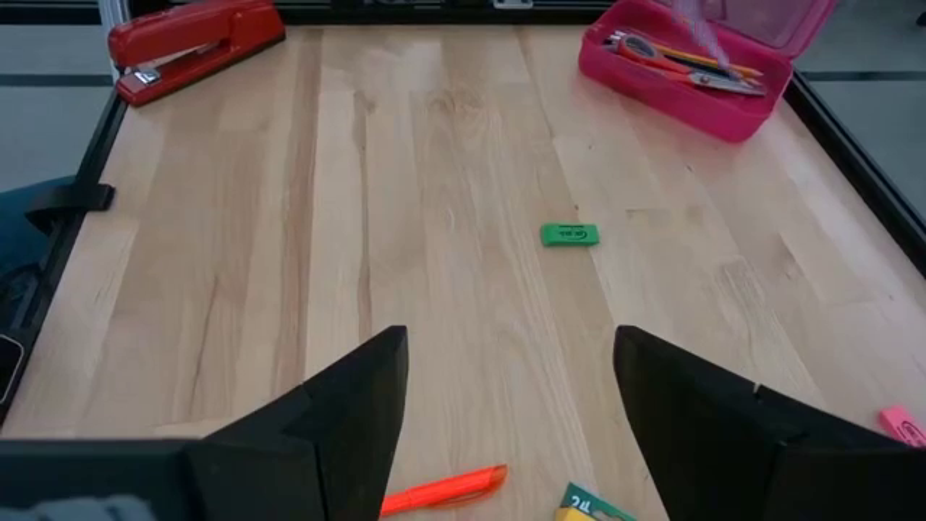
how far left-right is the green eraser @ (560, 233) relative to the hand
right 7.1 centimeters

Distance between end-effector fingertips and the orange marker @ (460, 489)?
21.3 centimeters

Quick check: fingertips to the green eraser @ (560, 233), along the approach axis, how far?
29.1 centimeters

